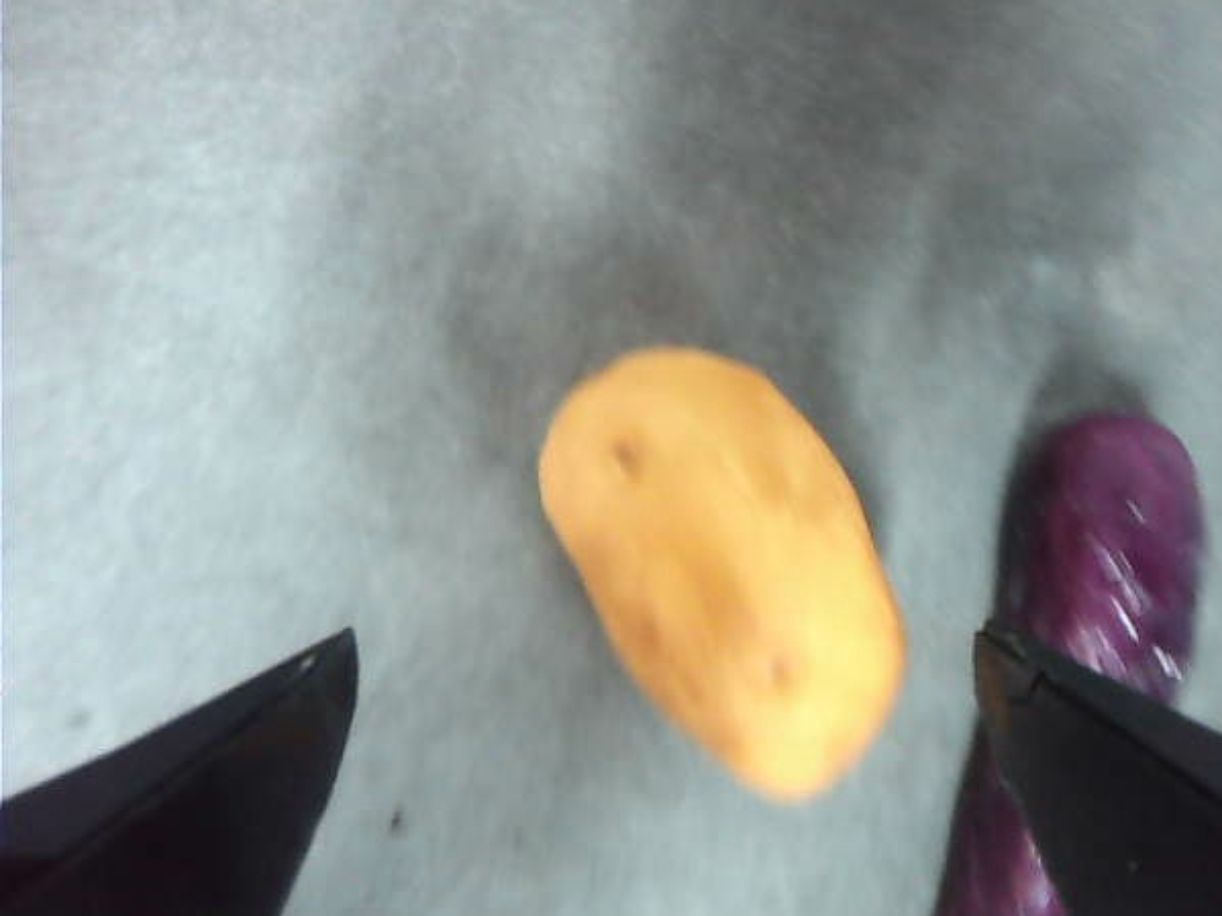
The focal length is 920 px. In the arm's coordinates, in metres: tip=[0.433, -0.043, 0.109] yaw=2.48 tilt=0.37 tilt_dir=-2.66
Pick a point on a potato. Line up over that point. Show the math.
Potato: pixel (719, 564)
Spot straight below the gripper: (630, 604)
Error right in the picture ≈ 0.016 m
Error up in the picture ≈ 0.009 m
Picture right, in the arm's axes = (cos(yaw), sin(yaw)) = (cos(2.48), sin(2.48)) = (-0.789, 0.614)
Picture up, in the arm's axes = (-sin(yaw), cos(yaw)) = (-0.614, -0.789)
Move = error right × picture right + error up × picture up = 0.016 × (-0.789, 0.614) + 0.009 × (-0.614, -0.789) = (-0.018, 0.003) m
Goal = tip + move = (0.433, -0.043) + (-0.018, 0.003) = (0.415, -0.040) m
Length of the move = √((-0.018)² + 0.003²) = 0.018 m
Lined up already (within 0.02 m)? 0.018 < 0.02, so yes
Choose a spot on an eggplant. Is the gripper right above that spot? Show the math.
Eggplant: pixel (1092, 580)
Spot straight below the gripper: (630, 604)
Error right in the picture ≈ 0.105 m
Error up in the picture ≈ 0.000 m
Picture right, in the arm's axes = (cos(yaw), sin(yaw)) = (cos(2.48), sin(2.48)) = (-0.789, 0.614)
Picture up, in the arm's axes = (-sin(yaw), cos(yaw)) = (-0.614, -0.789)
Move = error right × picture right + error up × picture up = 0.105 × (-0.789, 0.614) + 0.000 × (-0.614, -0.789) = (-0.083, 0.064) m
Goal = tip + move = (0.433, -0.043) + (-0.083, 0.064) = (0.350, 0.021) m
Length of the move = √((-0.083)² + 0.064²) = 0.105 m
Lined up (within 0.02 m)? 0.105 ≥ 0.02, so no
